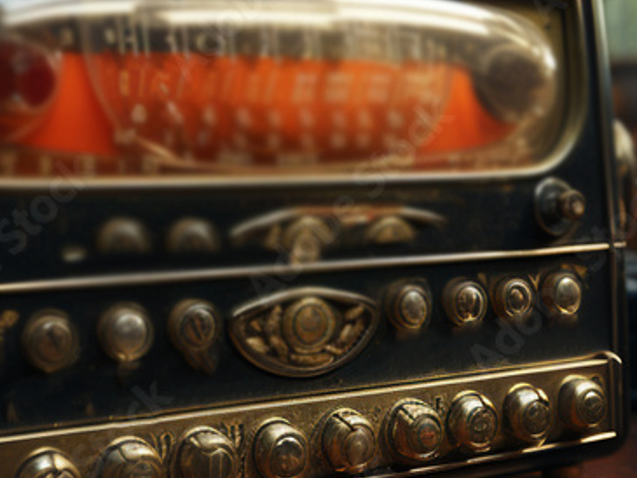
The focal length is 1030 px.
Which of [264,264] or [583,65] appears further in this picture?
[583,65]

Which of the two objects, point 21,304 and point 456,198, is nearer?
point 21,304

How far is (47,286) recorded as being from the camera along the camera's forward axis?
2.17 feet

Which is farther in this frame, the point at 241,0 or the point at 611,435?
the point at 611,435

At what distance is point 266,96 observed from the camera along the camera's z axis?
0.77 m

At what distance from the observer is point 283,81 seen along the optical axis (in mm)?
773

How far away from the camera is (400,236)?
83cm

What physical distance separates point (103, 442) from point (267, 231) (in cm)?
19

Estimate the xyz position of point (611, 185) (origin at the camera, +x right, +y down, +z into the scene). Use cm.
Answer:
(25, -5, 95)

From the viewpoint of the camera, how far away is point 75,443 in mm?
674

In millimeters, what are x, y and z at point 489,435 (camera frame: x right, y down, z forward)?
(131, 153, 860)

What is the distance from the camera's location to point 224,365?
75 centimetres

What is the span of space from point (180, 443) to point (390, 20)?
0.37 meters

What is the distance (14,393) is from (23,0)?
0.26 m

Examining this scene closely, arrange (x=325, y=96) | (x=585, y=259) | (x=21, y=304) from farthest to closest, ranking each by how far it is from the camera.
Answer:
(x=585, y=259), (x=325, y=96), (x=21, y=304)

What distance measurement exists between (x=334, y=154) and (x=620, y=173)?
12.1 inches

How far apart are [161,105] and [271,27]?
0.36 feet

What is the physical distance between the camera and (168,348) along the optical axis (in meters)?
0.72

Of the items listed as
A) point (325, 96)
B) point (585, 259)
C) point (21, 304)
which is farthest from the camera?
point (585, 259)

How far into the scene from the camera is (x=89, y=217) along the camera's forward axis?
2.24ft

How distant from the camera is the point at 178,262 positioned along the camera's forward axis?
721 millimetres

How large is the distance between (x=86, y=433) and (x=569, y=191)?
46 centimetres

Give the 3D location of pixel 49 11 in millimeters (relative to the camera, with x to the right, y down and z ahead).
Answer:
(-183, -155, 677)
